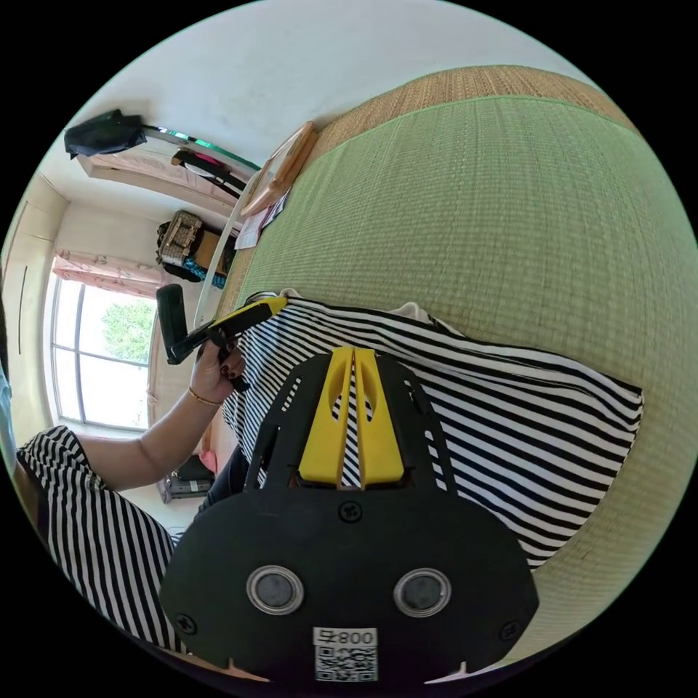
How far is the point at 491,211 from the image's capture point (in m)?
0.154

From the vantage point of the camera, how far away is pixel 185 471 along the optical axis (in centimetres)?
254.7

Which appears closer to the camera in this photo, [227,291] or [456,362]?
[456,362]

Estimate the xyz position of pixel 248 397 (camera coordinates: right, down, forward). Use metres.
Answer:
(-0.244, 0.099, 0.436)

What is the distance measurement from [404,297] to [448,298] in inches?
2.00

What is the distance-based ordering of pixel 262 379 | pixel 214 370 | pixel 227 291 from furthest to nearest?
pixel 227 291 > pixel 262 379 > pixel 214 370

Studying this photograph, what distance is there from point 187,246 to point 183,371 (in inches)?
82.62

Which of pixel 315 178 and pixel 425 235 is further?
pixel 315 178

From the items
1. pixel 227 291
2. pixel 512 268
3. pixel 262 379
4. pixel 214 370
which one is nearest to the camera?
pixel 512 268

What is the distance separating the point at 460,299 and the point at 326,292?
209 millimetres

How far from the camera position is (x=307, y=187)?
46.0 centimetres

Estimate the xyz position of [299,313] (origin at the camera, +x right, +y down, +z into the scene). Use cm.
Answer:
(-9.2, -7.1, 34.2)

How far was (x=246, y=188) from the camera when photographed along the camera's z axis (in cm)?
76.7

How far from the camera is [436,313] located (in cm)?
19.0

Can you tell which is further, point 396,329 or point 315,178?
point 315,178

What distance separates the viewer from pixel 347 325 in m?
0.258

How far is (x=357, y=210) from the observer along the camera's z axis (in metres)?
0.296

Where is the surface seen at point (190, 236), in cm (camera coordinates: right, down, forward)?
(-180.0, -131.2, 161.2)

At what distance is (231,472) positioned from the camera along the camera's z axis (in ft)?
1.541

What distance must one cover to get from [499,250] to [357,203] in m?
0.259

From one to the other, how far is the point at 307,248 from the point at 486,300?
360 millimetres

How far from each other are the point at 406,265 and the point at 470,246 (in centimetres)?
7.7

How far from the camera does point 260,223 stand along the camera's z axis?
65.3cm
